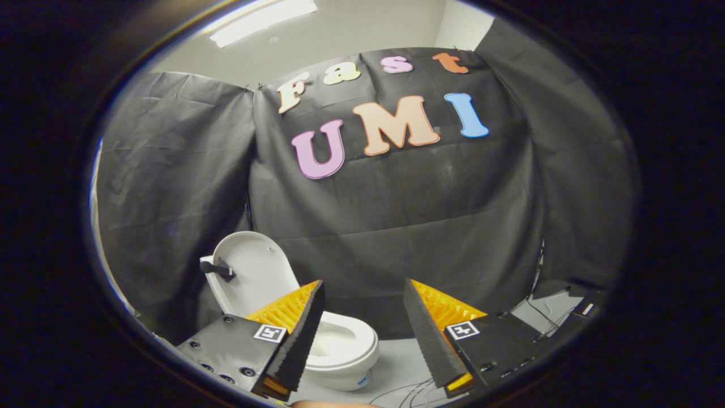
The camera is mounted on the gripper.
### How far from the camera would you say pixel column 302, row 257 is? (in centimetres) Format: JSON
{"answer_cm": 88.9}

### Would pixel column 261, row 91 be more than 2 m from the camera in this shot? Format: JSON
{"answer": false}

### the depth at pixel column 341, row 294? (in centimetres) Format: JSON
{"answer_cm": 85.3}

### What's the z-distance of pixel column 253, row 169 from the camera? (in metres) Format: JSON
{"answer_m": 0.923}

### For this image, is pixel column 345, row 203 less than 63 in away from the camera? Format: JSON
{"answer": true}

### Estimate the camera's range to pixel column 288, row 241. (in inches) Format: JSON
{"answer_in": 35.4}

